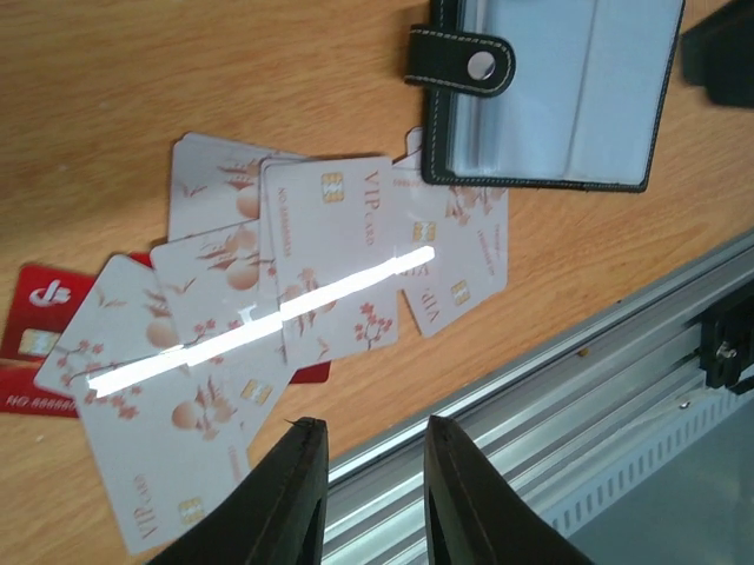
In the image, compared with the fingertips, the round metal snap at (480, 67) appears higher.
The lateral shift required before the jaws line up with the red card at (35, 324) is 12 cm to the left.
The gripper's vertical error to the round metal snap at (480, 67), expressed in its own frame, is 7 cm up.
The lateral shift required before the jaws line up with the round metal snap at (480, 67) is 4 cm to the right.
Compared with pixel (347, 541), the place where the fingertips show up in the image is higher.
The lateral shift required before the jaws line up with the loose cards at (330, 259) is 2 cm to the left.
